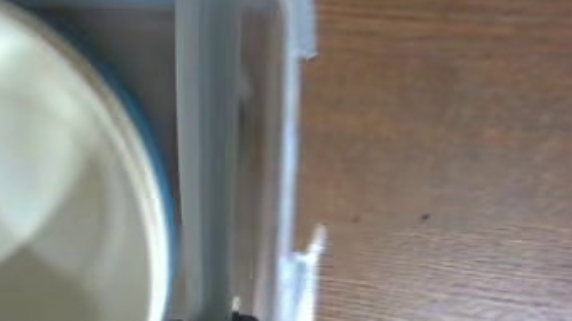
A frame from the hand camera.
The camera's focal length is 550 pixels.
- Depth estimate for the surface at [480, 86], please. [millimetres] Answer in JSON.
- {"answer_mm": 237}
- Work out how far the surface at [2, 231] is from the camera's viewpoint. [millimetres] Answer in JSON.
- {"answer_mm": 214}
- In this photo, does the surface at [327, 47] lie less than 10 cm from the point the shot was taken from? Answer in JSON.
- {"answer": false}
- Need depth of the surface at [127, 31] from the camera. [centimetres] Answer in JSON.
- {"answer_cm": 23.0}
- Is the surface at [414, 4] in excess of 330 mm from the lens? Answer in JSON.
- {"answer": false}
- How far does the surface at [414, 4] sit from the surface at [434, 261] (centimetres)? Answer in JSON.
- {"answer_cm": 10.9}
